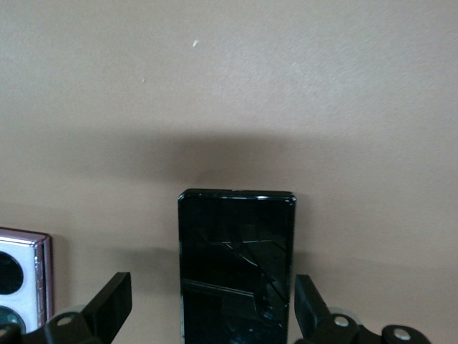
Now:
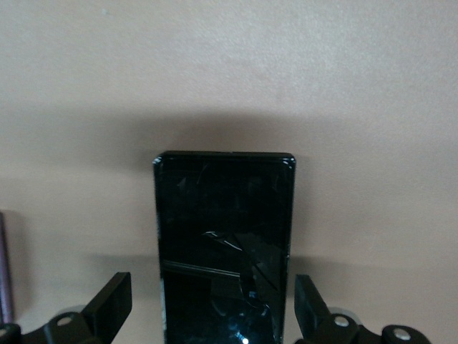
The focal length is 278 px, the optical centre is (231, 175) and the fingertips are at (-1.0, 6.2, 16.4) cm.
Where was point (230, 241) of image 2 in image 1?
[246, 256]
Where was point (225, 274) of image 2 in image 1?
[239, 293]
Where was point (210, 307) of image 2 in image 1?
[223, 323]
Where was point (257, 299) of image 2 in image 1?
[272, 320]
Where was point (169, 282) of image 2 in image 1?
[187, 299]
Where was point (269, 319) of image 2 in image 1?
[276, 335]
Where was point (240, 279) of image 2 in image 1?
[253, 298]
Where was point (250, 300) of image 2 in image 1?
[264, 320]
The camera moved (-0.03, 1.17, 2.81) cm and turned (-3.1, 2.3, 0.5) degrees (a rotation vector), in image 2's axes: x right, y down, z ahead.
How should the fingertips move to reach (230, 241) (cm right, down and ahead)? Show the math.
Match in image 1: (246, 256)
Lens distortion: small
Corrected for the turn = (246, 256) rotated by (3.1, -2.3, -0.5) degrees = (235, 240)
Disparity in x = 235 - 230 = 5 px, too small to triangulate
Depth ≈ 14.4 cm
Right of the camera = (x - centre x) · depth / focal length = (230 - 231) · 14.4 / 278 = -0.1 cm
Down from the camera = (y - centre y) · depth / focal length = (241 - 175) · 14.4 / 278 = 3.4 cm
From the fingertips = (right, down, depth) - fingertips = (-0.1, 3.4, 14.4) - (-1.0, 6.2, 16.4) = (0.9, -2.8, -2.0) cm
Between the fingers? no
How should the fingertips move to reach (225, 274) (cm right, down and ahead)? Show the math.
Match in image 1: (239, 293)
Lens distortion: small
Corrected for the turn = (239, 293) rotated by (3.1, -2.3, -0.5) degrees = (229, 276)
Disparity in x = 229 - 225 = 4 px, too small to triangulate
Depth ≈ 14.9 cm
Right of the camera = (x - centre x) · depth / focal length = (225 - 231) · 14.9 / 278 = -0.3 cm
Down from the camera = (y - centre y) · depth / focal length = (274 - 175) · 14.9 / 278 = 5.3 cm
From the fingertips = (right, down, depth) - fingertips = (-0.3, 5.3, 14.9) - (-1.0, 6.2, 16.4) = (0.7, -0.9, -1.5) cm
Between the fingers? yes
